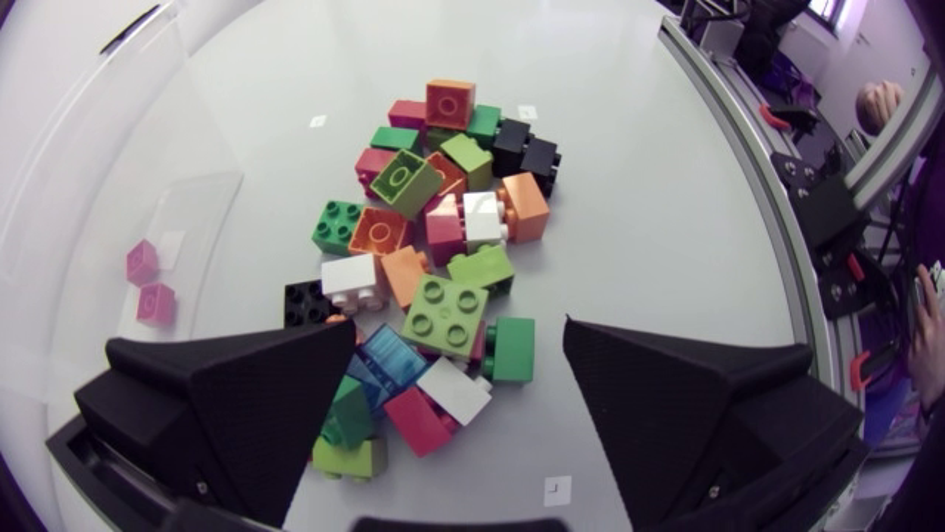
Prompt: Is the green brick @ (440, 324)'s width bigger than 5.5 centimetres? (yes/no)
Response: no

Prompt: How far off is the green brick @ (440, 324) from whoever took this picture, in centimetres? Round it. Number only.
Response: 14

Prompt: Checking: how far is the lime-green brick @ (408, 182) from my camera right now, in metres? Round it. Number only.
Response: 0.18

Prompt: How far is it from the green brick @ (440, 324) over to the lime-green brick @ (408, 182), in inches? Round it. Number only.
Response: 3

